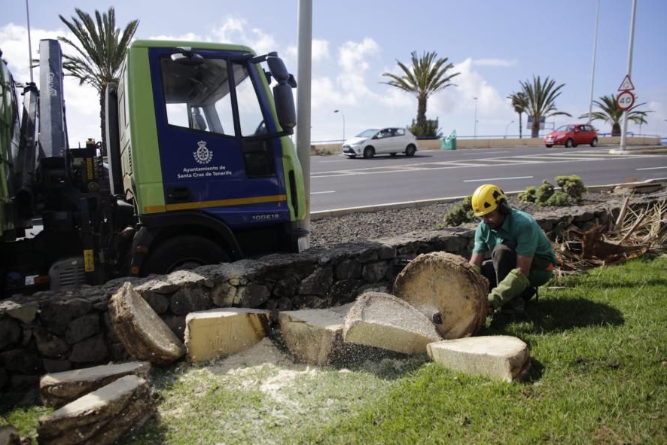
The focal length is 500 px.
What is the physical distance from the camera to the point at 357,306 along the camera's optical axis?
12.5 ft

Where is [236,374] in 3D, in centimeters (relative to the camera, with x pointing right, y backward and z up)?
(-71, -361, -111)

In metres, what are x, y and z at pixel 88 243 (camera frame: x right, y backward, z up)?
(-2.33, -4.74, -0.20)

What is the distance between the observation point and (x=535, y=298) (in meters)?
4.84

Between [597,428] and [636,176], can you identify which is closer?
[597,428]

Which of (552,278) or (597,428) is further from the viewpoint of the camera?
(552,278)

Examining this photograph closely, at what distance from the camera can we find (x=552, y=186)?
9.16m

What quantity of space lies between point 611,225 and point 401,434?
5.69 metres

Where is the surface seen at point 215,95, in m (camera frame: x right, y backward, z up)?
(-1.14, -4.79, 1.23)

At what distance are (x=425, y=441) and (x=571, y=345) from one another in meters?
1.61

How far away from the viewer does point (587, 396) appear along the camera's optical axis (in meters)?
3.00

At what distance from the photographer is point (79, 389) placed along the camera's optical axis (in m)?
3.15

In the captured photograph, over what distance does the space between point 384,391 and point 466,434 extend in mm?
680

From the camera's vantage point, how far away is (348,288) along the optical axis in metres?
4.90

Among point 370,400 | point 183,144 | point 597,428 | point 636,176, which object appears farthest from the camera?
point 636,176

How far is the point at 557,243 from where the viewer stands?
6.50 metres

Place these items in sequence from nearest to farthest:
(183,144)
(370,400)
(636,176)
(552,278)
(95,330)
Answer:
1. (370,400)
2. (95,330)
3. (183,144)
4. (552,278)
5. (636,176)

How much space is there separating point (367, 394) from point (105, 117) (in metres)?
4.41

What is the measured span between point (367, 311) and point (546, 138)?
35642 mm

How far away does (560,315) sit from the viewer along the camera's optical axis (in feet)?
14.6

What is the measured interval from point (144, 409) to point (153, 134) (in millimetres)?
2464

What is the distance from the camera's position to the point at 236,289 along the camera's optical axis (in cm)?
427
